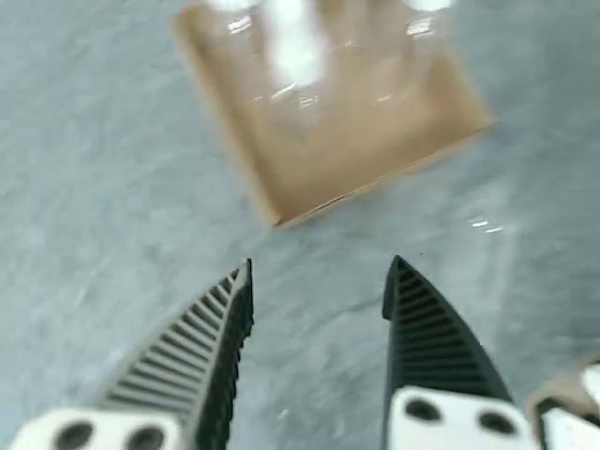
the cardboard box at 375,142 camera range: 316 mm
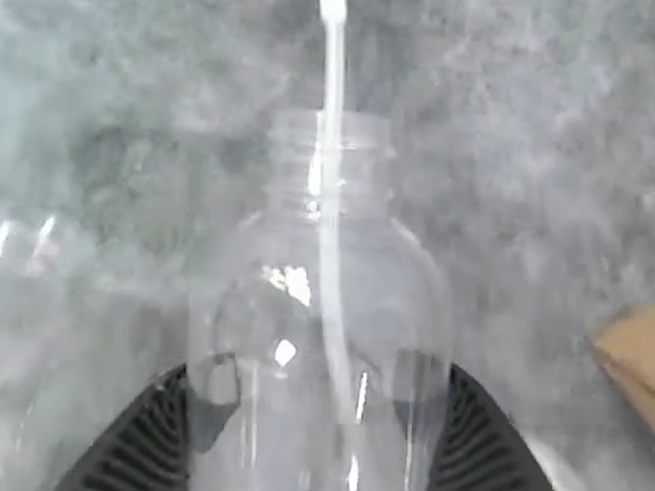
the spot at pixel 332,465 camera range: 120 mm
